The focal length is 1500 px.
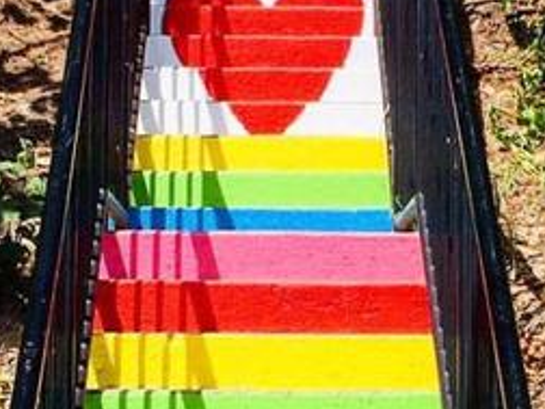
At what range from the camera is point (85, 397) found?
452 cm

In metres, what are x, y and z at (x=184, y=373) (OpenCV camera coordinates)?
(-0.27, 0.53, 4.73)

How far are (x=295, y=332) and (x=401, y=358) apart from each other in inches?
15.3

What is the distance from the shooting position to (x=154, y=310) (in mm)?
4870

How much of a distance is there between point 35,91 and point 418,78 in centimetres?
377

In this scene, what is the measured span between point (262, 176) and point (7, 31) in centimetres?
372

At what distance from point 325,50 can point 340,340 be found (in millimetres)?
2129

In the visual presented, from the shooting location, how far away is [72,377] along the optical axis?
4034mm

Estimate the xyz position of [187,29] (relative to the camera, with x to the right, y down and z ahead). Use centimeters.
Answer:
(-39, -79, 679)

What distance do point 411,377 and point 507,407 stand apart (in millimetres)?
1496

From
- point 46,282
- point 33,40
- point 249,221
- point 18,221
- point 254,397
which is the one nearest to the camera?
point 46,282

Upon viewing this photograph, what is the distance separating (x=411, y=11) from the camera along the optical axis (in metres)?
5.46

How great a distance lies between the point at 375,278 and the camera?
5.10 meters

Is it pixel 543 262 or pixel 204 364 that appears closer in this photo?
pixel 204 364

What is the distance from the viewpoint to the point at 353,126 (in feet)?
20.5

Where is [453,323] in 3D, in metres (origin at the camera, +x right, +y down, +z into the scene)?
(0.52, 0.34, 4.33)

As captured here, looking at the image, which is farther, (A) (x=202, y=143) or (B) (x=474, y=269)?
(A) (x=202, y=143)

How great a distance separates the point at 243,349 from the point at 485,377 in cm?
130

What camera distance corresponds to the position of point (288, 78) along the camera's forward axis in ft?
21.1

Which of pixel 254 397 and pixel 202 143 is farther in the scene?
pixel 202 143

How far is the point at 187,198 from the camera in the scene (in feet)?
18.9

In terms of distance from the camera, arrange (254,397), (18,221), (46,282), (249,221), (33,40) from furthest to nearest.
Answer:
(33,40)
(18,221)
(249,221)
(254,397)
(46,282)

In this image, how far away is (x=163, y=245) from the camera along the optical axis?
5149 mm
